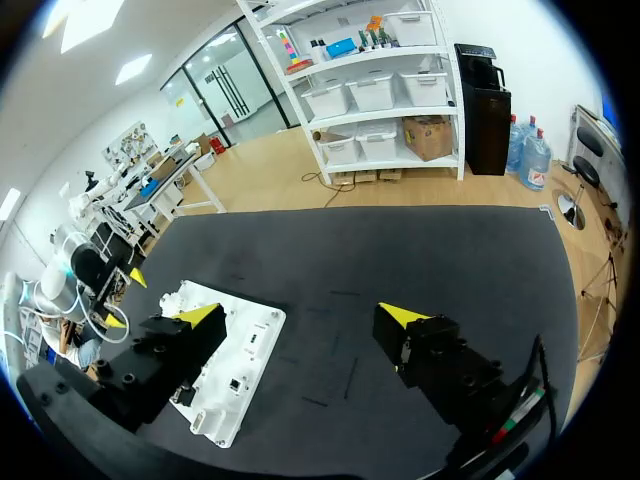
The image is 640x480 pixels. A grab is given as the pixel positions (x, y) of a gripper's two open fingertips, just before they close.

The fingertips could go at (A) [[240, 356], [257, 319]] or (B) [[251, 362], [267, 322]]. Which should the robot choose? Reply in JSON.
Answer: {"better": "B", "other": "slips"}

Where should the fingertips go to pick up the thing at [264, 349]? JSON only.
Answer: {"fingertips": [[246, 344], [279, 345]]}

